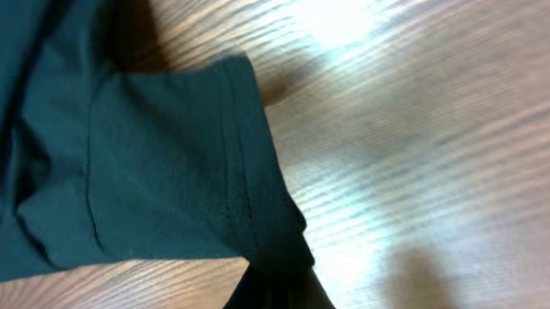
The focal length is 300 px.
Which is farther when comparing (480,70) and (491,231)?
(491,231)

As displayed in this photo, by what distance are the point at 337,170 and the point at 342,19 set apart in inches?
4.60

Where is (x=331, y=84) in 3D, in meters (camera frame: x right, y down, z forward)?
(0.044, -0.054, 0.230)

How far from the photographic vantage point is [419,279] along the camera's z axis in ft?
0.867

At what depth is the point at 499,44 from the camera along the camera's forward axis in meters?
0.194

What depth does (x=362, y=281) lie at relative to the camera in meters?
0.280

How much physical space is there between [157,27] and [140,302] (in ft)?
1.053

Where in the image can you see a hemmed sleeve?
[172, 162]

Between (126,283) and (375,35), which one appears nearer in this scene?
(375,35)

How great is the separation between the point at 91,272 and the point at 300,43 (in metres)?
0.373

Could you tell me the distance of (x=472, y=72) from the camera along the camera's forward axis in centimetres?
20.3

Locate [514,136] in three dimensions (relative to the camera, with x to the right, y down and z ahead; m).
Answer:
(0.171, -0.013, 0.209)

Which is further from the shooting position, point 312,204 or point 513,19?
point 312,204

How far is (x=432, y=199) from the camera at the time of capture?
9.41 inches

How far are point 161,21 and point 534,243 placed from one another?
0.349 meters

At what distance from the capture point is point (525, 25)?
187 mm

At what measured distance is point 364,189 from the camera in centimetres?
25.1

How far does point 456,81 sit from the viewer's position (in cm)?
20.8
